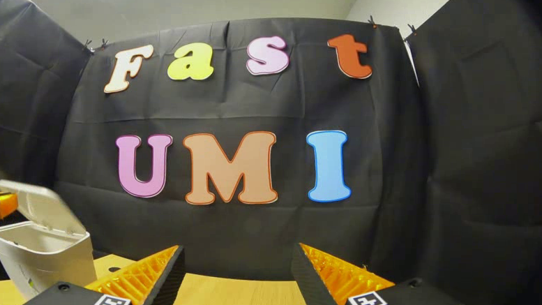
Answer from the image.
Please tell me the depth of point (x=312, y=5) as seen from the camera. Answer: roughly 1989 mm
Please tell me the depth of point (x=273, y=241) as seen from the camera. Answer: roughly 767 mm
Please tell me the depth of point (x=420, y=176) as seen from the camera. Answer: roughly 799 mm
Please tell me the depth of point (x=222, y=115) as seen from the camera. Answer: roughly 876 mm
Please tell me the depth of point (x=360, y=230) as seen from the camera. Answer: roughly 759 mm
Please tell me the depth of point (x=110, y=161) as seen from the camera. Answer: roughly 840 mm
